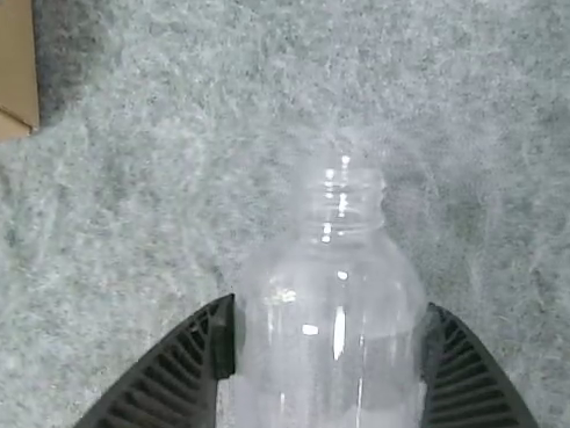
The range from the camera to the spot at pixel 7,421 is 17.7 centimeters.
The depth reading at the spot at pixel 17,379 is 17.9 centimeters.
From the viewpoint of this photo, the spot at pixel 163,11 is 19.5 centimeters away.
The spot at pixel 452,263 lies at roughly 17.4 centimeters from the camera.
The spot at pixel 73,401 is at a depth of 17.7 centimeters.
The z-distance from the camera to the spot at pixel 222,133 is 18.6 centimeters.
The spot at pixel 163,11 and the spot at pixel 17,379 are 13.7 centimeters apart.
